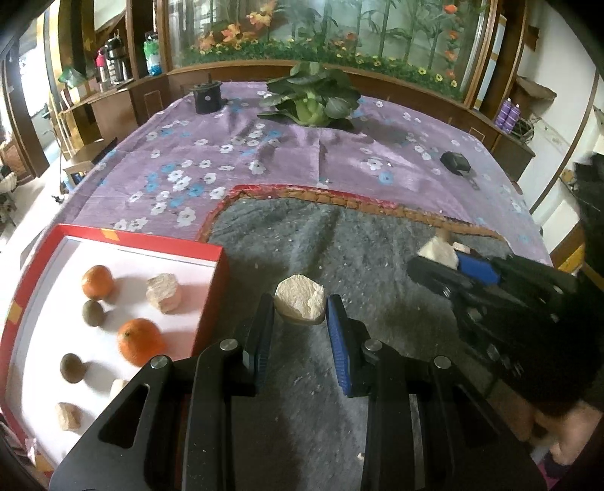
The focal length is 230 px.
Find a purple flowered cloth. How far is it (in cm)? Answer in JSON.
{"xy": [168, 174], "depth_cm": 27.1}
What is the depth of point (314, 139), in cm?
33.1
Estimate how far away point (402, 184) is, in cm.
28.4
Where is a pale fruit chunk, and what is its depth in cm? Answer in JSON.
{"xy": [298, 297], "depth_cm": 11.8}
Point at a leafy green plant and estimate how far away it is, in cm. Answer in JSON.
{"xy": [313, 96], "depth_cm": 31.8}
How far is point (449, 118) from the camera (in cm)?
103.3
